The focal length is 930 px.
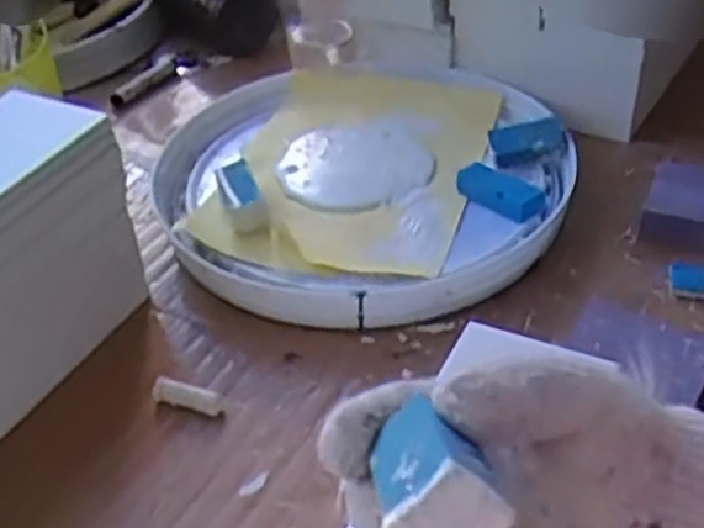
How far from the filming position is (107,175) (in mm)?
597

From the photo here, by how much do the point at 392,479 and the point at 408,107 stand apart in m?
0.544

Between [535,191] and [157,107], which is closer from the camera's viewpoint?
[535,191]

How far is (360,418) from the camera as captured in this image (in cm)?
30.2

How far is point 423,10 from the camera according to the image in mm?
792

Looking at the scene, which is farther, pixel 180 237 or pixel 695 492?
pixel 180 237

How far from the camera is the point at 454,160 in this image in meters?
0.721

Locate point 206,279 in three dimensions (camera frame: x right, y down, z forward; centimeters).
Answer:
(-9.9, 1.0, 63.4)

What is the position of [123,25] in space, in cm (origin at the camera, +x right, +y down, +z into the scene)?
(-22.7, -23.7, 93.1)

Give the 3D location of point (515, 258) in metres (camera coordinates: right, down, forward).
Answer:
(0.108, -0.004, 0.606)

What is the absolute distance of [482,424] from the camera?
287 millimetres

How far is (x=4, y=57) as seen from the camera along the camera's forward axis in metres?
0.777

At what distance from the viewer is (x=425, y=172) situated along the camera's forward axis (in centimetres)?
72.0

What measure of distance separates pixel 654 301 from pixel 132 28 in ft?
1.952

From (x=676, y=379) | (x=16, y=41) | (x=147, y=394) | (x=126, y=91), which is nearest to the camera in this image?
(x=676, y=379)

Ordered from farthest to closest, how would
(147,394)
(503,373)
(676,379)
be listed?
(147,394) → (676,379) → (503,373)

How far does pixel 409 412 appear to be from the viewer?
0.299 meters

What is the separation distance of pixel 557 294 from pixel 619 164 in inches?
6.60

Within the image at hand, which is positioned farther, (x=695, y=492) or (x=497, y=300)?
(x=497, y=300)

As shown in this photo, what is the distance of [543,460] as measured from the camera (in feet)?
1.012

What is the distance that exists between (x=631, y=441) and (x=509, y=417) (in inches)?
1.70

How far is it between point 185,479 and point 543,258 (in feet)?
0.922

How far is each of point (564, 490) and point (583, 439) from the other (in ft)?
0.072
